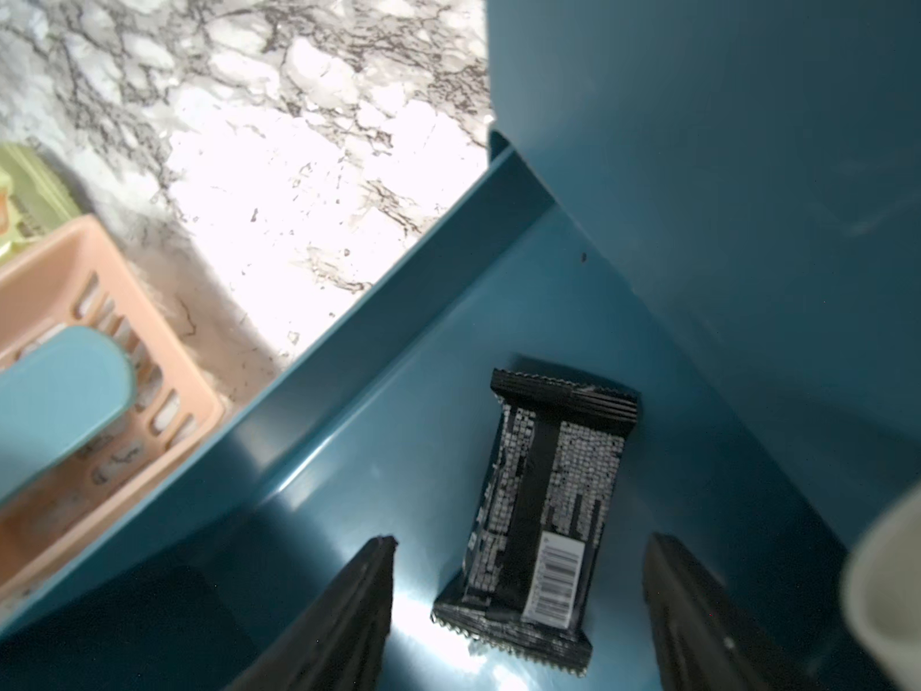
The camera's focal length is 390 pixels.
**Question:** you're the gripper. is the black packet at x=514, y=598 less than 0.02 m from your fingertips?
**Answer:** No.

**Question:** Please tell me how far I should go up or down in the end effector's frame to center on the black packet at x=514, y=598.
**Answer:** Down 0.036 m.

